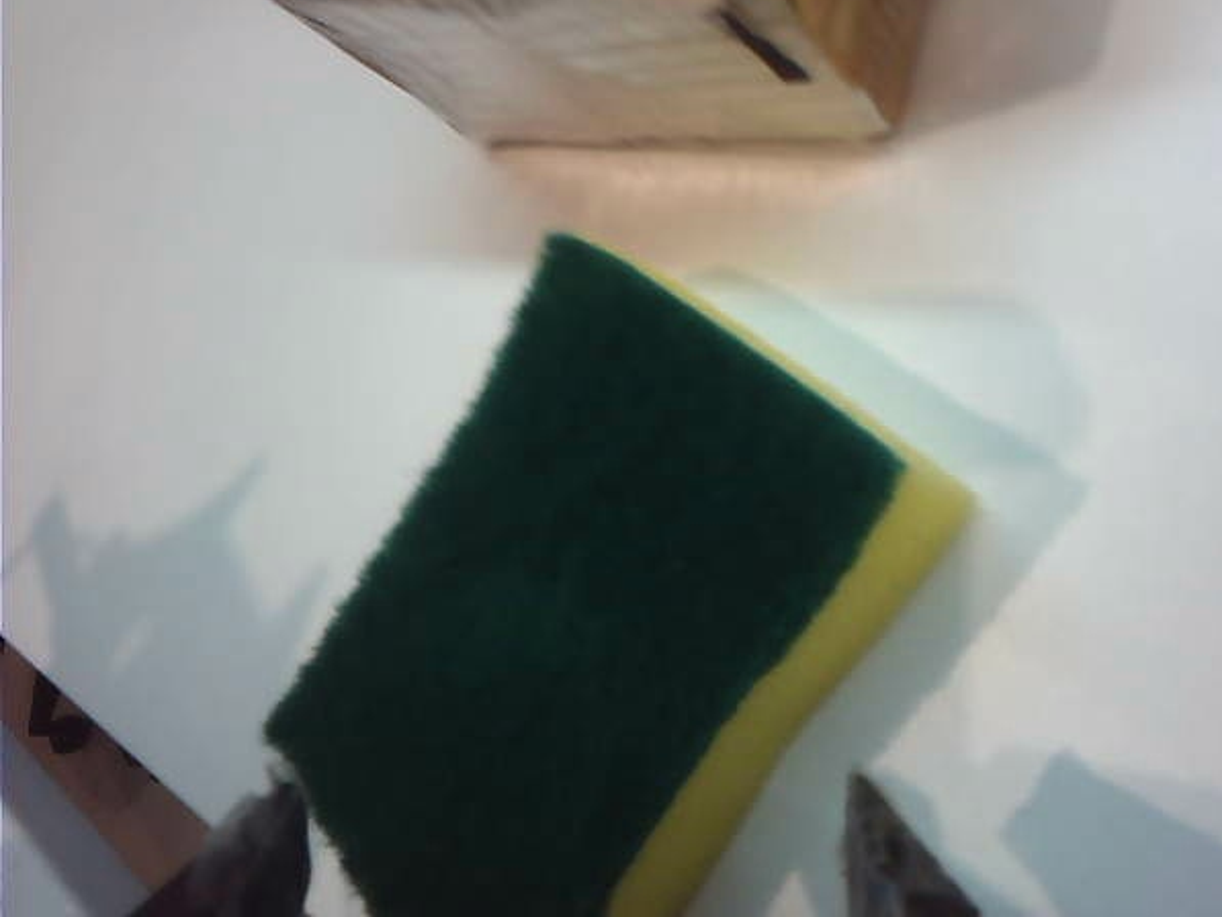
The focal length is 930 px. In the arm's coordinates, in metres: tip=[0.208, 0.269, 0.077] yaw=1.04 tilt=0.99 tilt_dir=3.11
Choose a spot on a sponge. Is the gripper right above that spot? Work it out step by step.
Sponge: pixel (662, 537)
Going straight down, the gripper lands at: (714, 769)
Offset right in the image ≈ -0.006 m
Offset up in the image ≈ 0.028 m
Image right, in the arm's axes = (cos(yaw), sin(yaw)) = (cos(1.04), sin(1.04)) = (0.506, 0.862)
Image up, in the arm's axes = (-sin(yaw), cos(yaw)) = (-0.862, 0.506)
Move = offset right × image right + offset up × image up = -0.006 × (0.506, 0.862) + 0.028 × (-0.862, 0.506) = (-0.027, 0.009) m
Target = tip + move = (0.208, 0.269) + (-0.027, 0.009) = (0.181, 0.278) m
Distance to move = √((-0.027)² + 0.009²) = 0.028 m
Lined up (within 0.02 m)? 0.028 ≥ 0.02, so no
